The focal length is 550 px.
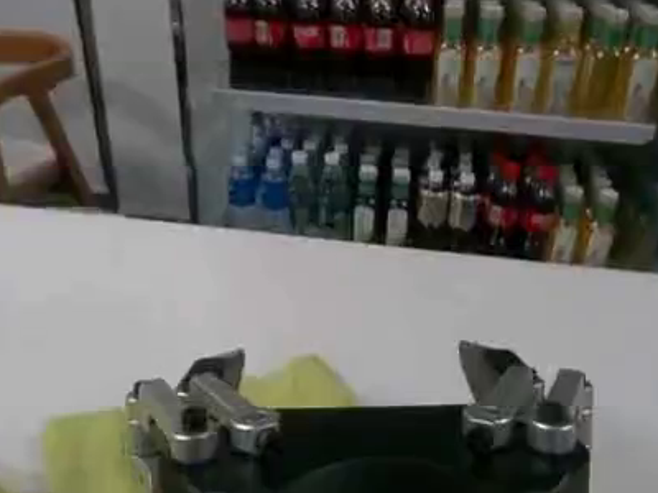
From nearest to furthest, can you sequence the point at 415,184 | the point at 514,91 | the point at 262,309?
1. the point at 262,309
2. the point at 514,91
3. the point at 415,184

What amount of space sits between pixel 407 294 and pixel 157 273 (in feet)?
0.603

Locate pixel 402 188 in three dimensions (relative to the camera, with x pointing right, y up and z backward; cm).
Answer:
(16.0, 12.7, -118.5)

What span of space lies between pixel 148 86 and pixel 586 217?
1400 millimetres

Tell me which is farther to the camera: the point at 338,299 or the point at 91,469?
the point at 338,299

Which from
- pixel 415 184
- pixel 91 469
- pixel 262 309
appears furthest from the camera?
pixel 415 184

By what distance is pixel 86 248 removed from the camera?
432 millimetres

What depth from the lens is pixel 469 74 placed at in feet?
3.502

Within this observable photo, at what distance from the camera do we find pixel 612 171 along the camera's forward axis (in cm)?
121.0

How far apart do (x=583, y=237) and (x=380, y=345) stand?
3.199 feet

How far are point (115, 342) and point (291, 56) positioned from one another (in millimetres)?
919

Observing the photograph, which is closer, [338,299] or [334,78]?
[338,299]

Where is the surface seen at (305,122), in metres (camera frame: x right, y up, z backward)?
(-0.059, 0.312, -1.375)

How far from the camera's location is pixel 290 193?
123.9 cm

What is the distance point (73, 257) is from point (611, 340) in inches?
15.33

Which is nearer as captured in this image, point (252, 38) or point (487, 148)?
point (252, 38)

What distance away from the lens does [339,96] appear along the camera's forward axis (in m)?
1.114

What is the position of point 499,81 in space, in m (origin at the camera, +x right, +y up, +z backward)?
(0.340, 0.330, -1.076)

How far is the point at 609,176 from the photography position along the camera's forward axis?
1.213 m

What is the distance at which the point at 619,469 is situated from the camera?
260 mm

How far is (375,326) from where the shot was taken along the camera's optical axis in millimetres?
354

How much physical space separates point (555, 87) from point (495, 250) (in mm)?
363

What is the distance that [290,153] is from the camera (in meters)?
1.279
